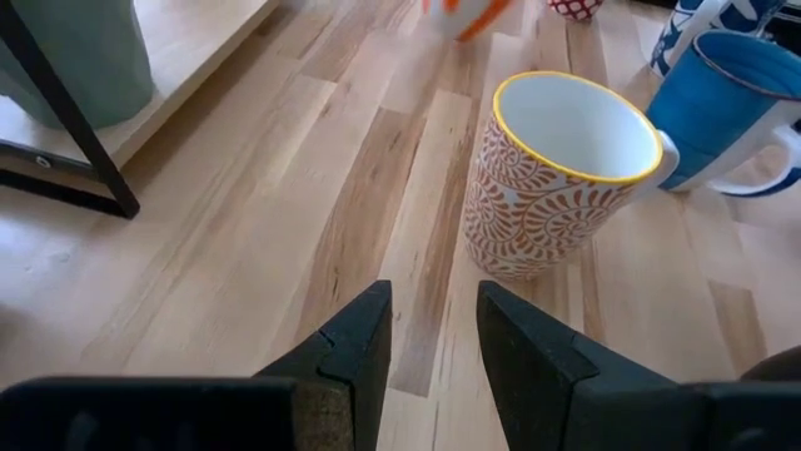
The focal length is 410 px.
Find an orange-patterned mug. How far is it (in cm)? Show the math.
Pixel: (573, 155)
Opposite edges: (465, 224), (623, 99)
Size in pixels = sqrt((623 - 465)**2 + (224 - 99)**2) = 201 px
Actual size ~ 11.3 cm
Distance from the camera = focal length * actual size / size in pixels = 410 * 11.3 / 201 = 23.0 cm
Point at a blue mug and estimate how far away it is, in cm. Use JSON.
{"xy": [724, 107], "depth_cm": 26.9}
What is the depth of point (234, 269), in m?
0.243
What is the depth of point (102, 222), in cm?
24.9
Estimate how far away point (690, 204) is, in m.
0.337
